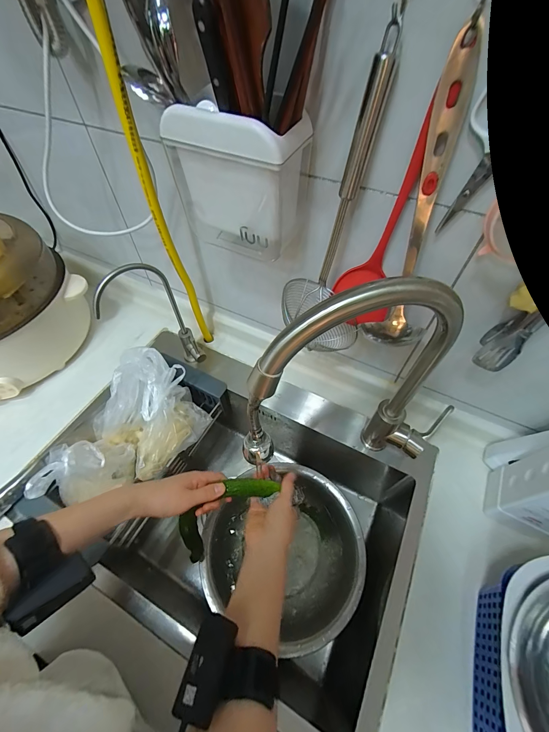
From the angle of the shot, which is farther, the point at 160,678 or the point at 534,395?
the point at 534,395

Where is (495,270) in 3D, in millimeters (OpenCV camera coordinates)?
(259, -112, 353)

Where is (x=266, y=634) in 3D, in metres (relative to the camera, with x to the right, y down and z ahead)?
(-0.008, 0.271, 0.305)

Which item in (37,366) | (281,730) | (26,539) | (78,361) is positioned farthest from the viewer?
(78,361)

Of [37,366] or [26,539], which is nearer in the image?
[26,539]

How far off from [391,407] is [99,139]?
639mm

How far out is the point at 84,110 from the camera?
0.451 meters

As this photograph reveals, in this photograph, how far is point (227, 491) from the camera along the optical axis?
43.6 cm

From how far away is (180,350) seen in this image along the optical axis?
702mm

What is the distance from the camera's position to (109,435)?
1.923ft

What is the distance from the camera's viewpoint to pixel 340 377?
60.9 centimetres

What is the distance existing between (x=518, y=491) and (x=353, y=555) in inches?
11.14

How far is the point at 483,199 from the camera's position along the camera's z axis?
310 mm

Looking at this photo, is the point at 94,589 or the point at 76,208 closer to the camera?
the point at 94,589

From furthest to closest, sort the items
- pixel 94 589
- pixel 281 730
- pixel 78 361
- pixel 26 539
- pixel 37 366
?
pixel 78 361 → pixel 37 366 → pixel 94 589 → pixel 281 730 → pixel 26 539

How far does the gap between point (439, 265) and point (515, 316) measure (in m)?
0.115

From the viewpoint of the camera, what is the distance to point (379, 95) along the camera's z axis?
28.1 cm

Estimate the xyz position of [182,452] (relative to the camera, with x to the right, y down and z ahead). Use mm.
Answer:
(-175, 166, 576)

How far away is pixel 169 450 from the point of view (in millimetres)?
554

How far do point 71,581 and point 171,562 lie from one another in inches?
19.06

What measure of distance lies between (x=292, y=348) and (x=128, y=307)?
2.099ft

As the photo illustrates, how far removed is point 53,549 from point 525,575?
1.696 feet

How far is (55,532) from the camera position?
1.101ft
